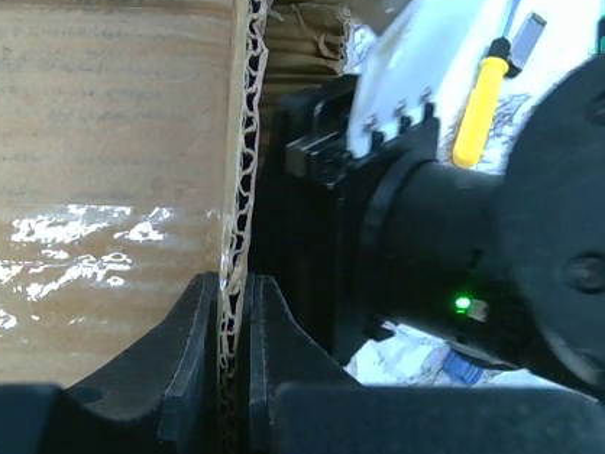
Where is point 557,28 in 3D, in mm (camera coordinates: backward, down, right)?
(-440, -152, 194)

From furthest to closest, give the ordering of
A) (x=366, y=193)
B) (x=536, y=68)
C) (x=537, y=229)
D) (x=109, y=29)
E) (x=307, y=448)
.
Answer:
(x=536, y=68) → (x=109, y=29) → (x=366, y=193) → (x=537, y=229) → (x=307, y=448)

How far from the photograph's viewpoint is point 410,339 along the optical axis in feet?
1.227

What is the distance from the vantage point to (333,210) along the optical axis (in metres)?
0.176

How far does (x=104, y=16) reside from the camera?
0.678 feet

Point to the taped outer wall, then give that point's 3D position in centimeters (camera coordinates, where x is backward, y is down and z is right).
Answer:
[13, 80], at (-20.8, -5.6, -11.1)

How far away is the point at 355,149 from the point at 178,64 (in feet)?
0.248

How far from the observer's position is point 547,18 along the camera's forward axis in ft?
1.439

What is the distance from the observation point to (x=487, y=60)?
0.404m

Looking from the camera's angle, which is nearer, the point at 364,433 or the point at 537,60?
the point at 364,433

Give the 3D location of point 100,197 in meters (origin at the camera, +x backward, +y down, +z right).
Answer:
(-0.199, -0.011, -0.072)

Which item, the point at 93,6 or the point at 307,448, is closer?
the point at 307,448

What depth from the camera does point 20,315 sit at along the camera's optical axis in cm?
20.0

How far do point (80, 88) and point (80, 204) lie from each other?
0.143 feet

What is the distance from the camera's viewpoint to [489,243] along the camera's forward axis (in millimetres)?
161

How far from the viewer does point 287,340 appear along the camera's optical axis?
97 mm

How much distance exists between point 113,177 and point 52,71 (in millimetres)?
50

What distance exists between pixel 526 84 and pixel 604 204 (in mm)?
362
